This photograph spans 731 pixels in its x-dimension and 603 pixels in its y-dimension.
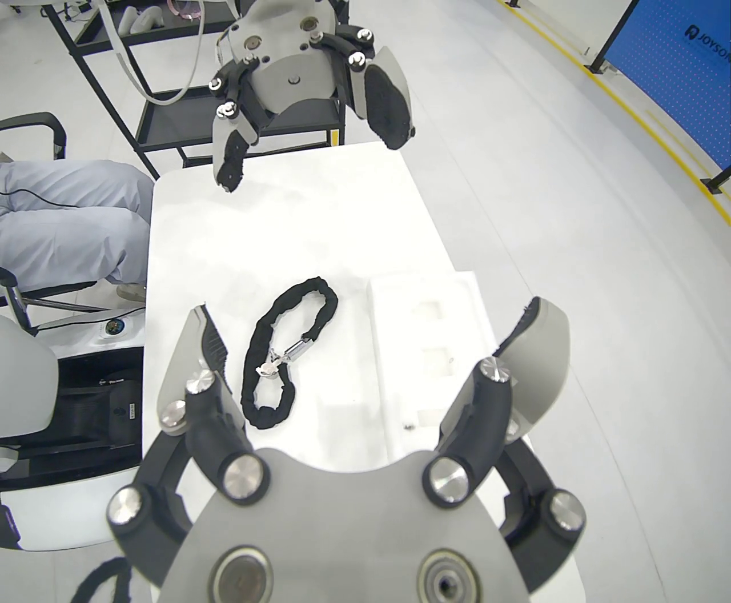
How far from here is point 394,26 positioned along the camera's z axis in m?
2.416

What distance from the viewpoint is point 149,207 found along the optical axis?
76.7cm

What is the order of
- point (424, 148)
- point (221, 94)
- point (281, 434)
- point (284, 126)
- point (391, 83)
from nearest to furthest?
point (391, 83) → point (221, 94) → point (281, 434) → point (284, 126) → point (424, 148)

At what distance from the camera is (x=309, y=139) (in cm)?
153.9

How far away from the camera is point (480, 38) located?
2.442 metres

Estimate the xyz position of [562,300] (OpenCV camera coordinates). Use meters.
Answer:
(0.972, 0.064, 1.265)

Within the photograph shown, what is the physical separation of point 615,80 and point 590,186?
6.107ft

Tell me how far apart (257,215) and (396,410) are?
18.71 inches

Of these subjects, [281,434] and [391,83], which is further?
[281,434]

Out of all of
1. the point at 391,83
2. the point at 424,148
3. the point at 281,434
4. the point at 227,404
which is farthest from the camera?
the point at 424,148

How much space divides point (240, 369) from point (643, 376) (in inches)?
64.39

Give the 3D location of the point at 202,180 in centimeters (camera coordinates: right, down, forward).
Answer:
(-36.3, -24.6, 61.9)

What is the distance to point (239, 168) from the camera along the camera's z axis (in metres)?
0.195

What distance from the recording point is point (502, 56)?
229.7cm

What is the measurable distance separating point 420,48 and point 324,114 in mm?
1921

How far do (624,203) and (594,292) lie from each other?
32.00 inches

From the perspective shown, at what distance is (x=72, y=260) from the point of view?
0.619 metres

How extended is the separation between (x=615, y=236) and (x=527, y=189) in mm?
564

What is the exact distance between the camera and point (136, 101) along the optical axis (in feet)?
5.524

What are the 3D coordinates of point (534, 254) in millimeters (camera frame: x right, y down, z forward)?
(903, -167, 1373)

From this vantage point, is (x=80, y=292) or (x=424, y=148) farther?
(x=424, y=148)

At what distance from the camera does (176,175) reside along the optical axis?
0.620 metres

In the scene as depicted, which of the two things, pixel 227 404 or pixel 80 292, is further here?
pixel 80 292
